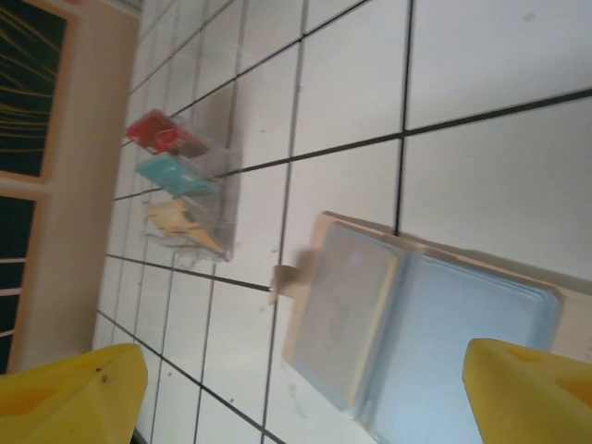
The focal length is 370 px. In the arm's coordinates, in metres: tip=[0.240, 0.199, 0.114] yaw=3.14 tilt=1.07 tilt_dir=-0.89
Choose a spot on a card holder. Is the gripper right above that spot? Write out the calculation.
Card holder: at (435, 314)
Spot straight below the gripper: (483, 345)
Gap right in the picture ≈ -0.016 m
Gap up in the picture ≈ 0.014 m
Picture right, in the arm's axes = (cos(yaw), sin(yaw)) = (cos(3.14), sin(3.14)) = (-1.000, 0.002)
Picture up, in the arm's axes = (-sin(yaw), cos(yaw)) = (-0.002, -1.000)
Move = gap right × picture right + gap up × picture up = -0.016 × (-1.000, 0.002) + 0.014 × (-0.002, -1.000) = (0.016, -0.014) m
New position = tip + move = (0.240, 0.199) + (0.016, -0.014) = (0.256, 0.185) m
Length of the move = √(0.016² + (-0.014)²) = 0.021 m
Lined up (within 0.02 m)? 0.021 ≥ 0.02, so no
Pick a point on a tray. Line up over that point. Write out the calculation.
Tray: at (191, 205)
Spot straight below the gripper: (483, 345)
Gap right in the picture ≈ -0.200 m
Gap up in the picture ≈ 0.110 m
Picture right, in the arm's axes = (cos(yaw), sin(yaw)) = (cos(3.14), sin(3.14)) = (-1.000, 0.002)
Picture up, in the arm's axes = (-sin(yaw), cos(yaw)) = (-0.002, -1.000)
Move = gap right × picture right + gap up × picture up = -0.200 × (-1.000, 0.002) + 0.110 × (-0.002, -1.000) = (0.200, -0.110) m
New position = tip + move = (0.240, 0.199) + (0.200, -0.110) = (0.440, 0.089) m
Length of the move = √(0.200² + (-0.110)²) = 0.228 m
Lined up to begin with (within 0.02 m)? 0.228 ≥ 0.02, so no
